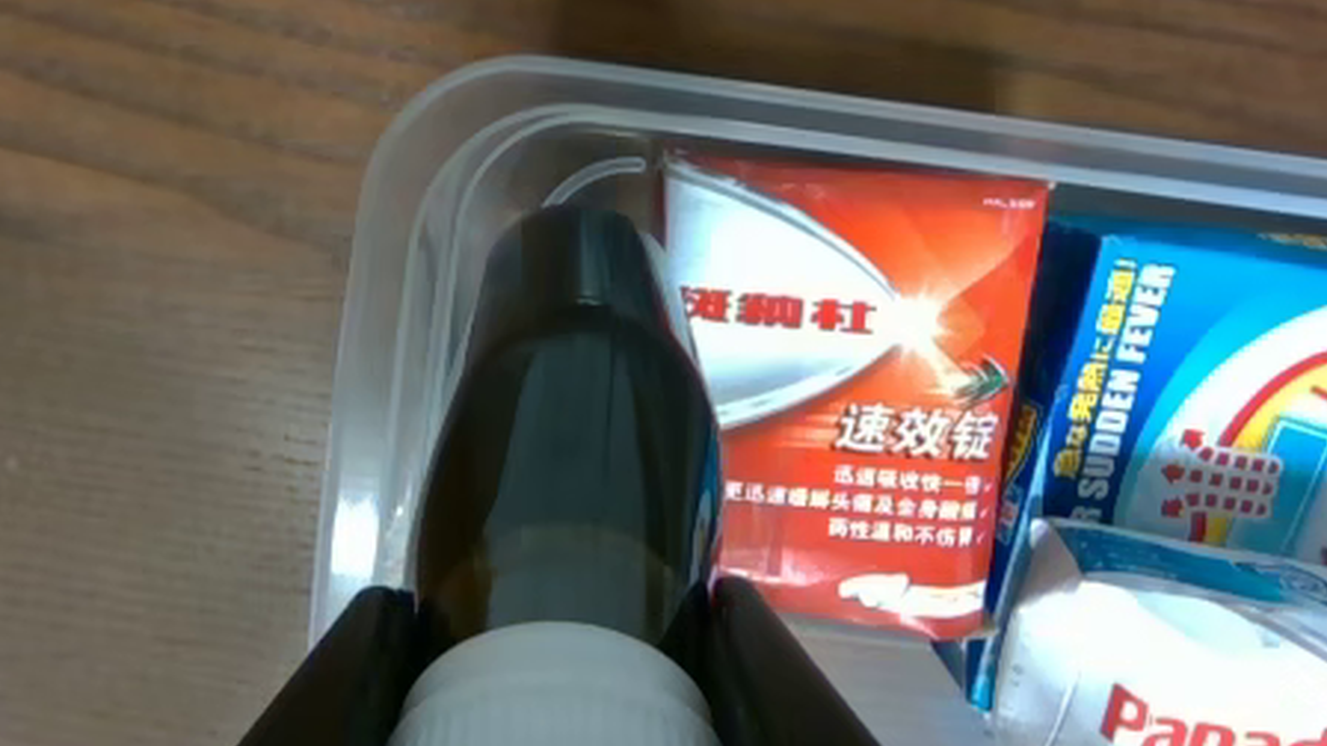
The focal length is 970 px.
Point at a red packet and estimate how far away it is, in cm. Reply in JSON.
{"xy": [854, 273], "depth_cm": 17.2}
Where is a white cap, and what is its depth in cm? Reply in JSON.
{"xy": [558, 735], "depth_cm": 7.0}
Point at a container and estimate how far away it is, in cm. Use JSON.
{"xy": [531, 131], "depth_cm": 20.7}
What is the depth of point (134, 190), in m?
0.21
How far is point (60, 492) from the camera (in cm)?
23.0
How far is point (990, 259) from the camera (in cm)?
17.2
